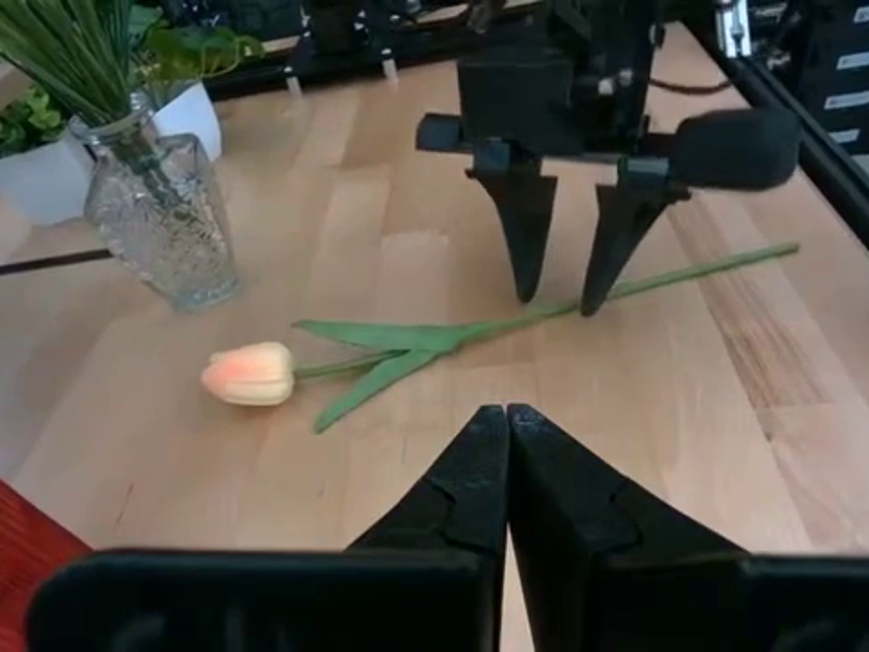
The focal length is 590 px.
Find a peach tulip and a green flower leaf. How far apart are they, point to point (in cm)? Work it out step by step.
Peach tulip: at (250, 379), depth ~ 30.3 cm
Green flower leaf: at (402, 364), depth ~ 32.2 cm
Offset across the image ~ 7.8 cm
Depth offset = 32.2 - 30.3 = 1.9 cm
Straight-line distance = sqrt(offset across the image**2 + depth offset**2) = sqrt(7.8**2 + 1.9**2) = 8.0 cm
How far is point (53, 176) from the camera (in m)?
0.495
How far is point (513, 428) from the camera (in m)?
0.093
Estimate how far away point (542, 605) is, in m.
0.079
